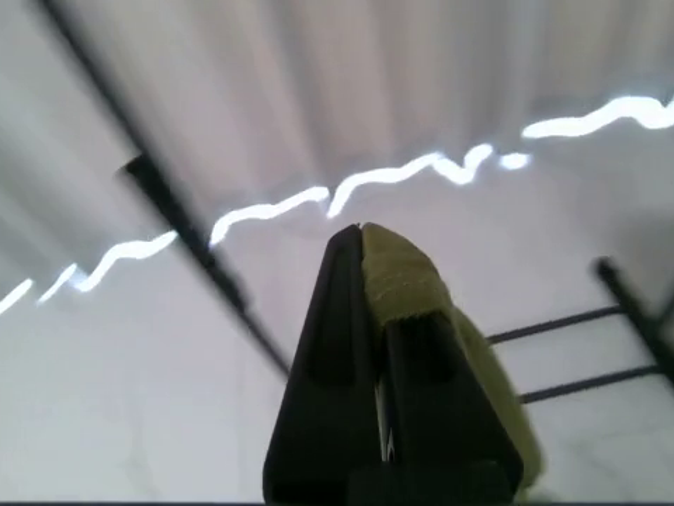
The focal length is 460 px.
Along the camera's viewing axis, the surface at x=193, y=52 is 3.3 feet out.
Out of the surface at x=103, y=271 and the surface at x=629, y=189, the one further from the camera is the surface at x=103, y=271.
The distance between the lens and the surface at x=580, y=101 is 4.2 feet.
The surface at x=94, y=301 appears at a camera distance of 4.4 feet.
